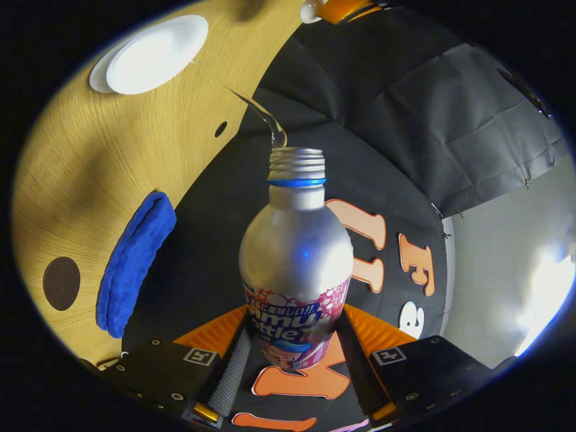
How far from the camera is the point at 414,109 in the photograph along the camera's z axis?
1.916ft

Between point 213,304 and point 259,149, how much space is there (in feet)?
1.769

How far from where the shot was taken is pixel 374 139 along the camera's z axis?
0.783 m

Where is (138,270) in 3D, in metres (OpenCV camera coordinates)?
(-0.325, 0.129, 0.309)

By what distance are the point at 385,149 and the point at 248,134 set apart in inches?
25.19

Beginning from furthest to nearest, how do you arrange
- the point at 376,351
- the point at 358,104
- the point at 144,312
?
1. the point at 358,104
2. the point at 144,312
3. the point at 376,351

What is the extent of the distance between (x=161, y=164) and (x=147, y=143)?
77mm

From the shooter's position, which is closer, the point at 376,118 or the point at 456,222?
the point at 376,118

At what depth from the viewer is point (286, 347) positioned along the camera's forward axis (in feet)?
0.335

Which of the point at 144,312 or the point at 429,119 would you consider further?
the point at 429,119

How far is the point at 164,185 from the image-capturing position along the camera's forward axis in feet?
1.175

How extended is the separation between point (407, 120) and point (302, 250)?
3.013 feet

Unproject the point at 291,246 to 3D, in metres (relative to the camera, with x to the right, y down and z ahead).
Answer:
(0.001, 0.015, 0.084)

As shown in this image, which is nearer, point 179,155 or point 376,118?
point 179,155

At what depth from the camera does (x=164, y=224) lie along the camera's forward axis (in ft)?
1.173

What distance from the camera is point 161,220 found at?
0.336 metres

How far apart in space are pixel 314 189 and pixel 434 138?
963mm

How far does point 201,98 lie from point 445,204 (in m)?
1.387

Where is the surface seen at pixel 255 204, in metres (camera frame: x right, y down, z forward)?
(-0.090, -0.037, 0.527)

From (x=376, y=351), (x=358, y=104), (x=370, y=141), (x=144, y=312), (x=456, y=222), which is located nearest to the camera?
(x=376, y=351)

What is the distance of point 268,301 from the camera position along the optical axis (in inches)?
3.51

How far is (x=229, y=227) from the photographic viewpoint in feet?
1.561

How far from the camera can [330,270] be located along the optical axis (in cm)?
8.5
